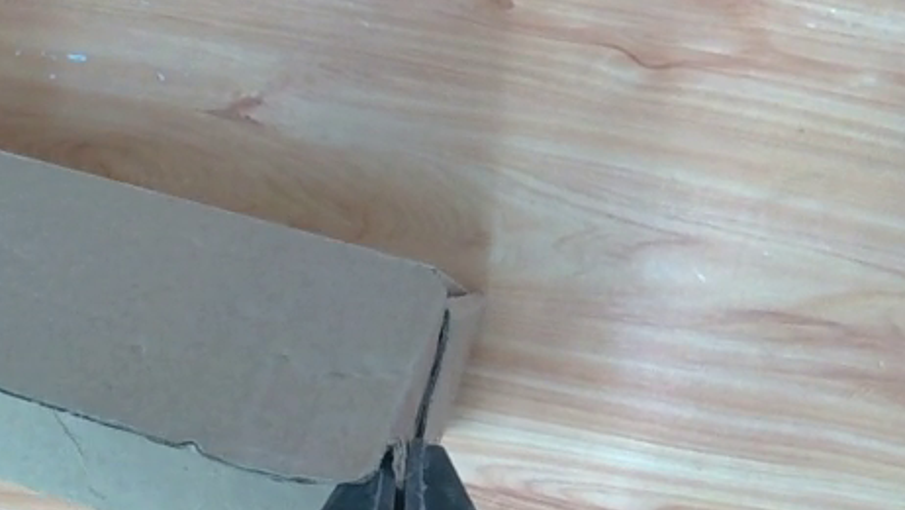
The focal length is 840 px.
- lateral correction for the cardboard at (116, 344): left
